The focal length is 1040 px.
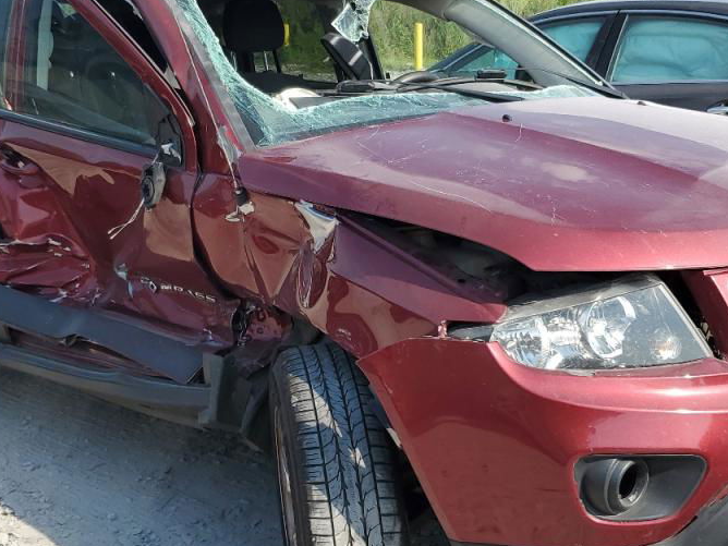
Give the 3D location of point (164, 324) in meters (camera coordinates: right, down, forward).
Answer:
(-0.62, 0.16, 3.26)

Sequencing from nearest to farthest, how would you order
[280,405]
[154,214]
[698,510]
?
[698,510], [280,405], [154,214]

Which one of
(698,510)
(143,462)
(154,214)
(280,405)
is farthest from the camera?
(143,462)

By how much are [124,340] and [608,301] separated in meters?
1.72

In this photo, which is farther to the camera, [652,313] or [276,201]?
[276,201]

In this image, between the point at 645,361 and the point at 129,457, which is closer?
the point at 645,361

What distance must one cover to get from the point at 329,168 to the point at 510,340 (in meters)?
0.71

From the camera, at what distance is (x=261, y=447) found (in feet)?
9.44

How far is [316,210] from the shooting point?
250cm

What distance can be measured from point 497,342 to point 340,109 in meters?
1.24

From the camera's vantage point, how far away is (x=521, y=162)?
249 cm

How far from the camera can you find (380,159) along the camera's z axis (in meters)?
2.57

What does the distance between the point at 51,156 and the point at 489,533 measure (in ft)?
6.77

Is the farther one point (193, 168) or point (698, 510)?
point (193, 168)

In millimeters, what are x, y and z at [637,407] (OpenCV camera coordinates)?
(527, 259, 1993)

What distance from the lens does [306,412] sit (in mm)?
2422

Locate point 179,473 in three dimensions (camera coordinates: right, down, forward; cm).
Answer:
(-65, 71, 369)

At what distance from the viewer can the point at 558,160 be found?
8.21 feet

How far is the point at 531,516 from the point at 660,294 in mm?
524

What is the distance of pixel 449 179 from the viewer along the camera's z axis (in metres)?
2.38

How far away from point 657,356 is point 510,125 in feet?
3.19

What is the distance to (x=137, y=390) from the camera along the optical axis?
3176 mm

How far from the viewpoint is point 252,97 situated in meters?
2.99
